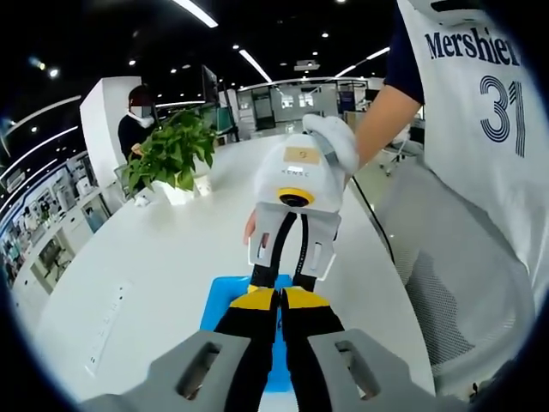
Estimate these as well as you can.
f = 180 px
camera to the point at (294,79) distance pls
Roughly 4.694 meters
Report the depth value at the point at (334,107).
Roughly 5.086 meters
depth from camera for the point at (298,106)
Roughly 5.141 meters
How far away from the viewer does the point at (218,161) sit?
Roughly 1.121 meters
